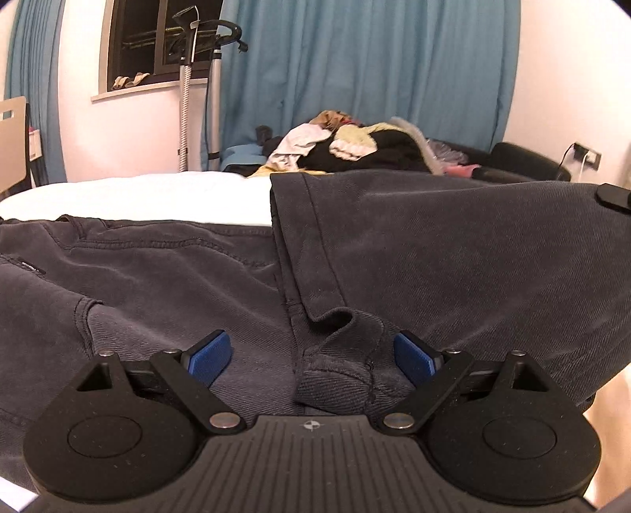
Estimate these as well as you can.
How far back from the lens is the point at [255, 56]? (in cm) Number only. 109.6
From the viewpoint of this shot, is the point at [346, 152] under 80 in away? yes
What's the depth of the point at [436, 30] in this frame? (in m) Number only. 1.110
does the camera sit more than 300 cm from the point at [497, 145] no
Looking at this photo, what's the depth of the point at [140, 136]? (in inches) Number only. 49.9
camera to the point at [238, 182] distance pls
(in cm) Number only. 43.7
